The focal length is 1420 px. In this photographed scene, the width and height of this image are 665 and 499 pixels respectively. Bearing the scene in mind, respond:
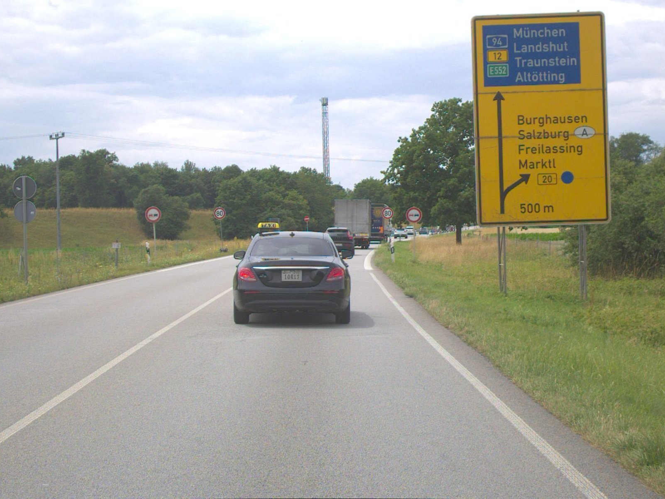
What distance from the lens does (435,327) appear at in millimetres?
22000

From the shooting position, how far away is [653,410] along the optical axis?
11599 millimetres

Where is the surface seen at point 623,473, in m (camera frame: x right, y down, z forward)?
(1.85, 1.41, 9.05)

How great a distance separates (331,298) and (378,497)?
12.6 meters

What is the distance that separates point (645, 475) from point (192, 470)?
2800 millimetres

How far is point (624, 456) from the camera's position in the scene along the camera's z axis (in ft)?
30.4

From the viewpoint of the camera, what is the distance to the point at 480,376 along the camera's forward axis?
14805 mm

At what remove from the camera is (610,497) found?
27.1 feet

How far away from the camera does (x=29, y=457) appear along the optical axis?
9.53 m

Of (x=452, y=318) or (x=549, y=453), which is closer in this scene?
(x=549, y=453)

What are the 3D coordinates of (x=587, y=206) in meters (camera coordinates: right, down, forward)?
(5.79, -0.96, 32.46)

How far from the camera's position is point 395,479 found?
28.9 ft

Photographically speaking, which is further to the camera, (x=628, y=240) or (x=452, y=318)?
(x=628, y=240)

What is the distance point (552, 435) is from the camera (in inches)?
425

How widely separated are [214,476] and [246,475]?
20cm

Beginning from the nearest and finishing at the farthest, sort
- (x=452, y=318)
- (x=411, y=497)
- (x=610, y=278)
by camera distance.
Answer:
(x=411, y=497) < (x=452, y=318) < (x=610, y=278)

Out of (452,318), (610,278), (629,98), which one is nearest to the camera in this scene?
(452,318)

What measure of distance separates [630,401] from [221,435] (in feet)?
11.8

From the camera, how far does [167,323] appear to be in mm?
22723

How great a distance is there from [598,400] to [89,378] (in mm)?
5596

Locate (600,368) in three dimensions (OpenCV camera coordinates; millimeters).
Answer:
(2739, 1206, 14578)

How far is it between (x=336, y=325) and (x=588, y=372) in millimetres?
8754

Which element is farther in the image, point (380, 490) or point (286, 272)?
point (286, 272)
